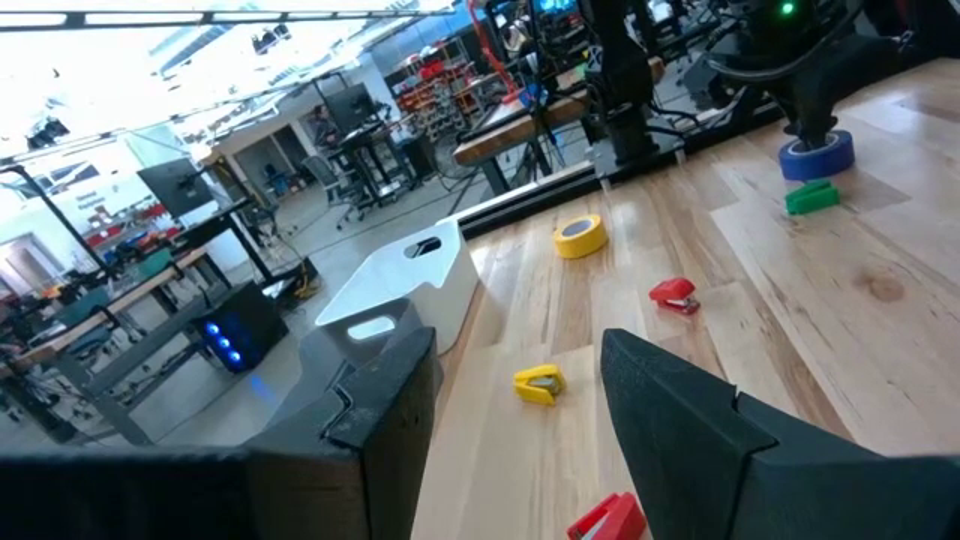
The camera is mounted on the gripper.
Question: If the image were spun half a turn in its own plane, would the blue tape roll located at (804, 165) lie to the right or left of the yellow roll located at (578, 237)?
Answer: Left

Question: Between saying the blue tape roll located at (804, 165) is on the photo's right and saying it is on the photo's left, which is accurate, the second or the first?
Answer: The first

